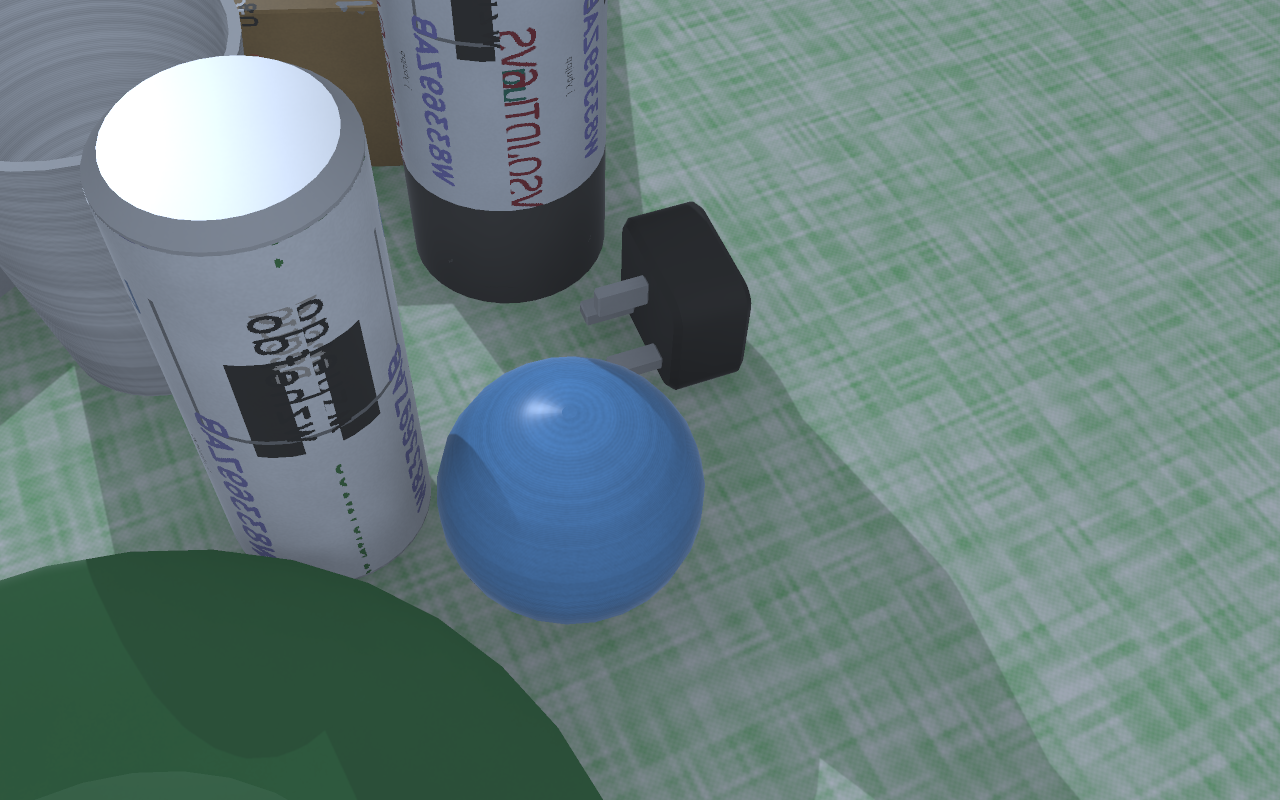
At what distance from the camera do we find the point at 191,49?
348 mm

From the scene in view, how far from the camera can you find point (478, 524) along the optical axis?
295mm

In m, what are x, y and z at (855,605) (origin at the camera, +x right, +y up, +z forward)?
(0.056, -0.054, 0.341)

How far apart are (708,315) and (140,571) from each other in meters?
0.16

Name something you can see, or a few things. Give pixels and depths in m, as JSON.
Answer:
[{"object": "ball", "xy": [570, 490], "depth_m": 0.288}, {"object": "can", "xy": [268, 302], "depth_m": 0.247}]

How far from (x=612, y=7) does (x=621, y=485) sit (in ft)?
0.83

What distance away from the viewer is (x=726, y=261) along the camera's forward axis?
35.9cm

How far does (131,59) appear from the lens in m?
0.36

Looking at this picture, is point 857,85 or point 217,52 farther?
point 857,85

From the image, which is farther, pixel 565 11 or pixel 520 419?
pixel 565 11

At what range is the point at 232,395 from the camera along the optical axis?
26.8cm

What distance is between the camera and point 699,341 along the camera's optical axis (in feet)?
1.18

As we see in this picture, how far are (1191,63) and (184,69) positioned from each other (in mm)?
367

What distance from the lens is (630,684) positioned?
1.069 ft

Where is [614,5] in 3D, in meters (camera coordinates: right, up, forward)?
(-0.009, 0.146, 0.483)

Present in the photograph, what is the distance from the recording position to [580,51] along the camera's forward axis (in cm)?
33.4

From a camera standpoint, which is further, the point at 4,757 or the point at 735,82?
the point at 735,82

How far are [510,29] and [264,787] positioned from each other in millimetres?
189
